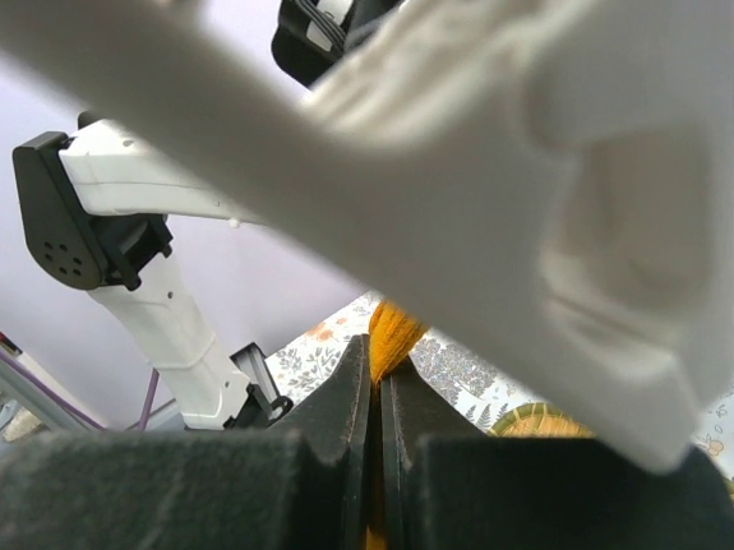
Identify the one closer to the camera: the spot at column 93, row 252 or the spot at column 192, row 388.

The spot at column 93, row 252.

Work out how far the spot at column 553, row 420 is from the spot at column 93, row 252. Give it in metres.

About 0.435 meters.

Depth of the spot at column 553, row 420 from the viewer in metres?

About 0.486 meters.

